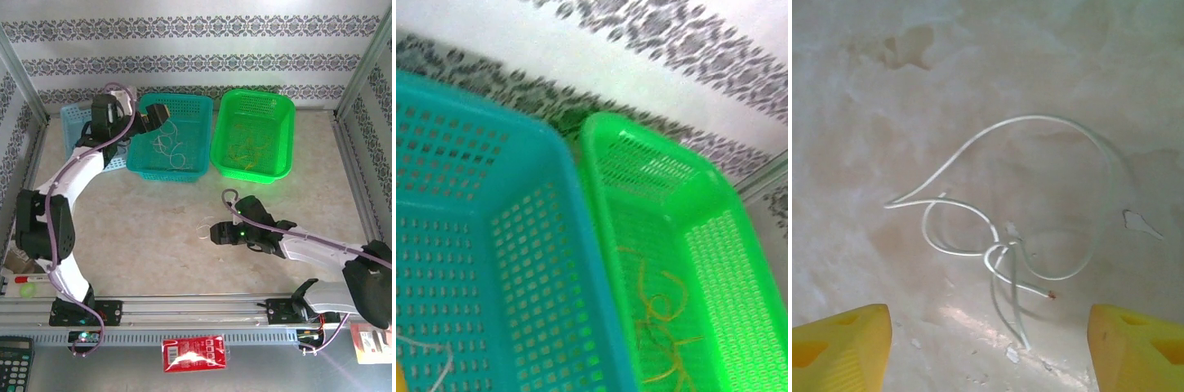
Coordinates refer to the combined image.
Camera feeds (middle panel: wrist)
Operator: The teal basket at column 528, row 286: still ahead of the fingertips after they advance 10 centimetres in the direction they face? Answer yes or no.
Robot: Yes.
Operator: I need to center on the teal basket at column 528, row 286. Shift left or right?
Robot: Left.
